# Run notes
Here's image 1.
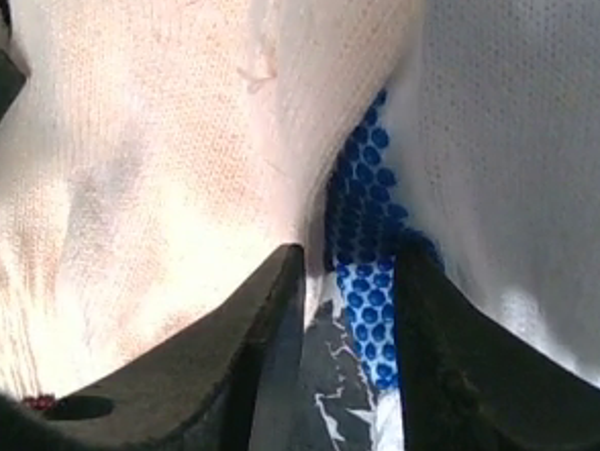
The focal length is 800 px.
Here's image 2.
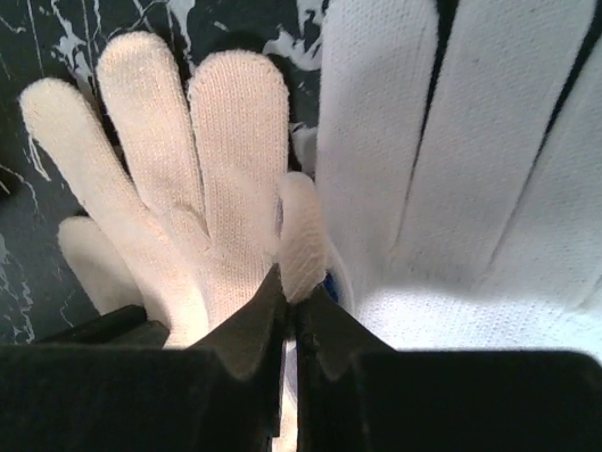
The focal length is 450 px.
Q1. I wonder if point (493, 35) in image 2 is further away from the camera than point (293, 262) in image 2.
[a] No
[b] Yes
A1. a

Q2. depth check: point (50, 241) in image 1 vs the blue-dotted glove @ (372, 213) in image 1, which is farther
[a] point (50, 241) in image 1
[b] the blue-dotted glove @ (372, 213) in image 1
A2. a

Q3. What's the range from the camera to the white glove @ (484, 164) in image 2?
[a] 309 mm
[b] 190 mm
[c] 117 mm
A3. c

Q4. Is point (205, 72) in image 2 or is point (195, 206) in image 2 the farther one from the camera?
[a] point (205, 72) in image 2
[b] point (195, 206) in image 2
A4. b

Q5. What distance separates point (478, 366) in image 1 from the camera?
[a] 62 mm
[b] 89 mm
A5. b

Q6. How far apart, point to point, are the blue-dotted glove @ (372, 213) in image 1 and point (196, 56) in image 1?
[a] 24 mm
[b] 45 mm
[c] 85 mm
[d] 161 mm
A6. b

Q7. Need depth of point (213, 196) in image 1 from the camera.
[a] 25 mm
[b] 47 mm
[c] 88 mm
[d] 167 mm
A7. d

